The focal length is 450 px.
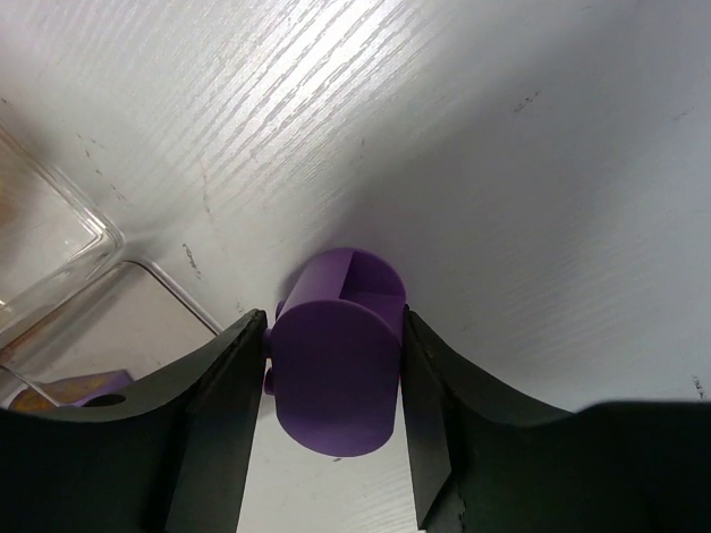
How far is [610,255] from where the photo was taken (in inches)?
5.22

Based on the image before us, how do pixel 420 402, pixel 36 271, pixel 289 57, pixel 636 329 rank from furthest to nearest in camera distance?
pixel 36 271 → pixel 636 329 → pixel 289 57 → pixel 420 402

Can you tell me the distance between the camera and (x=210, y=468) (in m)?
0.085

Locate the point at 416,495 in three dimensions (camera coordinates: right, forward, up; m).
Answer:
(0.015, 0.107, -0.056)

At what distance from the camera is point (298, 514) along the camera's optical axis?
0.741 ft

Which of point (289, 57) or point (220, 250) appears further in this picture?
point (220, 250)

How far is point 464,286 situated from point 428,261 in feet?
0.049

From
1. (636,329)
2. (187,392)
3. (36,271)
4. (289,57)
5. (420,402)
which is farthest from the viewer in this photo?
(36,271)

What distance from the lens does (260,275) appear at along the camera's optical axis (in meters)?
0.158

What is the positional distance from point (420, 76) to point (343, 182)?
0.121 feet

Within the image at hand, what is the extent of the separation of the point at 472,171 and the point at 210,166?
0.081 m

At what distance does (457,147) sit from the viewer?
0.126 meters

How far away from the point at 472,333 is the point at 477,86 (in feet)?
0.264

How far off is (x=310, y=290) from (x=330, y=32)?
0.070m

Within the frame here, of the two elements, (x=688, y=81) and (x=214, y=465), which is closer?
(x=214, y=465)

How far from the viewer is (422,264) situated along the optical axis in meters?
0.145

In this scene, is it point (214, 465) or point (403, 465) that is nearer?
point (214, 465)

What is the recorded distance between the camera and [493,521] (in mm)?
59

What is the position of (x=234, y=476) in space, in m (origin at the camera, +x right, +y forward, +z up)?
(-0.028, 0.101, -0.049)

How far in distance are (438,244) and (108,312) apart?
0.135 m

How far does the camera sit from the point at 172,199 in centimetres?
14.9

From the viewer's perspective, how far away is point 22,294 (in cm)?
18.1

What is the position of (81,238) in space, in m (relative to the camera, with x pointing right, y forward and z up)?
(-0.101, 0.162, 0.010)
